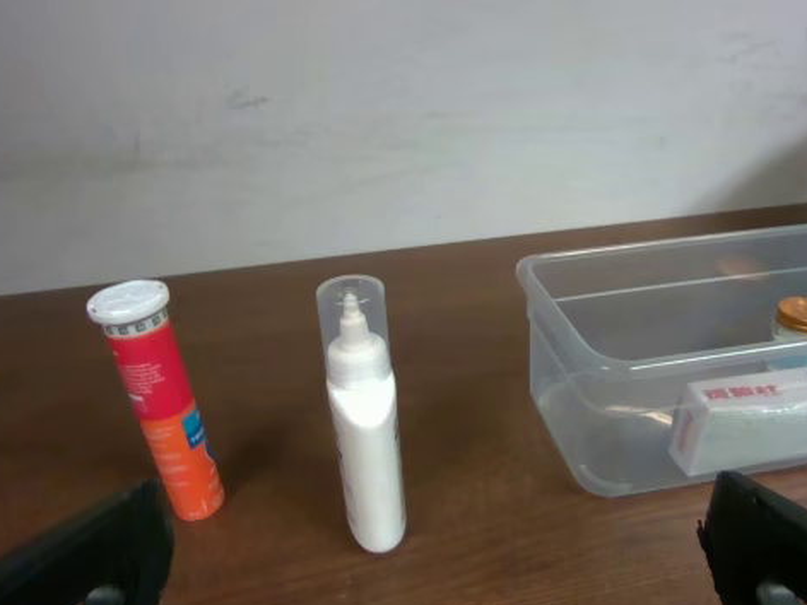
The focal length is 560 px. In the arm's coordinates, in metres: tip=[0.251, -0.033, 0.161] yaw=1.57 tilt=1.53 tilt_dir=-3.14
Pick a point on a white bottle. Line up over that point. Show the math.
White bottle: pixel (359, 366)
Where the gripper would land: below the image
Offset right in the image ≈ -0.037 m
Offset up in the image ≈ 0.130 m
Image right, in the arm's axes = (cos(yaw), sin(yaw)) = (cos(1.57), sin(1.57)) = (0.001, 1.000)
Image up, in the arm's axes = (-sin(yaw), cos(yaw)) = (-1.000, 0.001)
Move = offset right · image right + offset up · image up = -0.037 · (0.001, 1.000) + 0.130 · (-1.000, 0.001) = (-0.130, -0.037) m
Target = tip + move = (0.251, -0.033) + (-0.130, -0.037) = (0.121, -0.070) m
Length of the move = √((-0.130)² + (-0.037)²) = 0.135 m
Lined up to begin with (within 0.02 m)? 0.135 ≥ 0.02, so no
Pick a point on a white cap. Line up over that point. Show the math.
White cap: pixel (127, 301)
Where the gripper would land: below the image
Offset right in the image ≈ -0.144 m
Offset up in the image ≈ 0.153 m
Image right, in the arm's axes = (cos(yaw), sin(yaw)) = (cos(1.57), sin(1.57)) = (0.001, 1.000)
Image up, in the arm's axes = (-sin(yaw), cos(yaw)) = (-1.000, 0.001)
Move = offset right · image right + offset up · image up = -0.144 · (0.001, 1.000) + 0.153 · (-1.000, 0.001) = (-0.153, -0.144) m
Target = tip + move = (0.251, -0.033) + (-0.153, -0.144) = (0.098, -0.177) m
Length of the move = √((-0.153)² + (-0.144)²) = 0.210 m
Lined up to begin with (within 0.02 m)? 0.210 ≥ 0.02, so no
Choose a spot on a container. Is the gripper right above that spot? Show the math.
Container: pixel (652, 310)
Where the gripper would land: below the image
Offset right in the image ≈ 0.147 m
Offset up in the image ≈ 0.280 m
Image right, in the arm's axes = (cos(yaw), sin(yaw)) = (cos(1.57), sin(1.57)) = (0.001, 1.000)
Image up, in the arm's axes = (-sin(yaw), cos(yaw)) = (-1.000, 0.001)
Move = offset right · image right + offset up · image up = 0.147 · (0.001, 1.000) + 0.280 · (-1.000, 0.001) = (-0.280, 0.147) m
Target = tip + move = (0.251, -0.033) + (-0.280, 0.147) = (-0.029, 0.114) m
Length of the move = √((-0.280)² + 0.147²) = 0.316 m
Lined up (within 0.02 m)? 0.316 ≥ 0.02, so no
